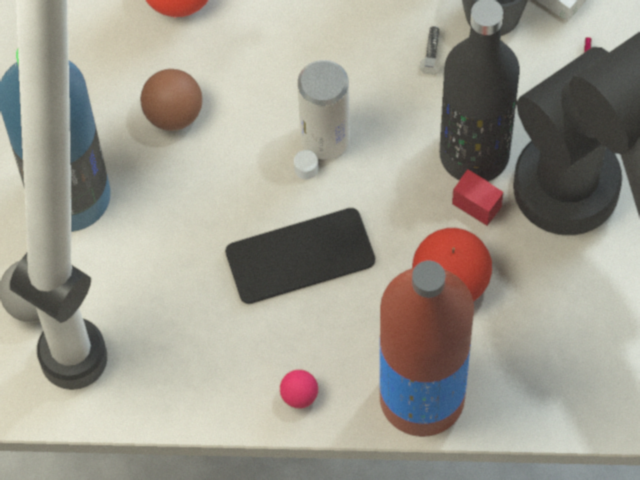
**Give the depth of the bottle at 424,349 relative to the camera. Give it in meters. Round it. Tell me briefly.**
About 2.2 m.

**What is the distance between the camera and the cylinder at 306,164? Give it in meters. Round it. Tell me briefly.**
It's about 2.5 m away.

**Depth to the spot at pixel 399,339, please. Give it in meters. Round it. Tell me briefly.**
Roughly 2.2 m from the viewpoint.

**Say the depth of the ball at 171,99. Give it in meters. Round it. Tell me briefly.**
Approximately 2.5 m.

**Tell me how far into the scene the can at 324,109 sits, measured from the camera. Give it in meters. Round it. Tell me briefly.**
About 2.4 m from the camera.

